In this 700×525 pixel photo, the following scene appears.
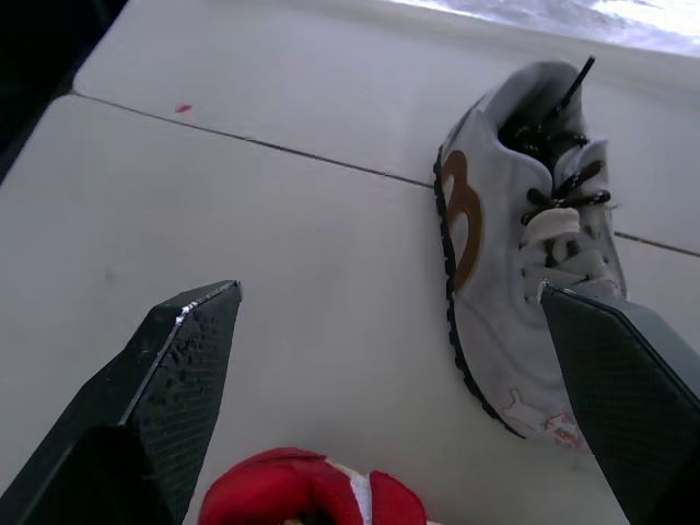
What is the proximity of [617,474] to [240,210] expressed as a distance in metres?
0.182

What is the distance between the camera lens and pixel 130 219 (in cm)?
20.7

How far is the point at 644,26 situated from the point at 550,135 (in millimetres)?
178

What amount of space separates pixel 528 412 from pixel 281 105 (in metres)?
0.193

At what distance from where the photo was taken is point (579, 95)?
0.546 ft

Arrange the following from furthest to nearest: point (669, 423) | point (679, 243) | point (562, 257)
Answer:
point (679, 243) > point (562, 257) > point (669, 423)

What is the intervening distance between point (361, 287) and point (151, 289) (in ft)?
0.312

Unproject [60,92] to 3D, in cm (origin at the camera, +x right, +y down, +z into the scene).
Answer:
(-16.3, -9.5, 23.9)

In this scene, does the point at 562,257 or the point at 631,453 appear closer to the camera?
the point at 631,453

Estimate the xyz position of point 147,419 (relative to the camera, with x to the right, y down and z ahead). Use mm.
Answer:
(-28, 22, 59)

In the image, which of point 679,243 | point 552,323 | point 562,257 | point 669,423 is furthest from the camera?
point 679,243

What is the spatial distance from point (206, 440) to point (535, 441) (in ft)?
0.477

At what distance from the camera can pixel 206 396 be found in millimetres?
78

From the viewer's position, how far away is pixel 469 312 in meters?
0.180

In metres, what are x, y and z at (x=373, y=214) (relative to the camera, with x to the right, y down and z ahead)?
(0.011, -0.023, 0.214)

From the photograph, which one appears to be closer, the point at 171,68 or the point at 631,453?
the point at 631,453

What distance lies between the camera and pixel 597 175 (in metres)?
0.157

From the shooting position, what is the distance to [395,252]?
20.7 cm

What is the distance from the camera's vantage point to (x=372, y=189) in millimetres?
219

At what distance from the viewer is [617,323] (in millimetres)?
72

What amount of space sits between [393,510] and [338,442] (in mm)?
47

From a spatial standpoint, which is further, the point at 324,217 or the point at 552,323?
the point at 324,217

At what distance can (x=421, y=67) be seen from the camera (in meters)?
0.251
